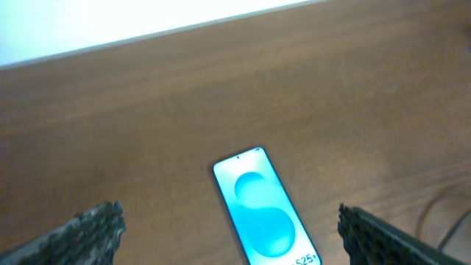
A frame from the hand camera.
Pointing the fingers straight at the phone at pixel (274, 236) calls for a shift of 4.4 cm to the right and 15.5 cm down.
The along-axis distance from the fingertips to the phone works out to 12.3 cm.
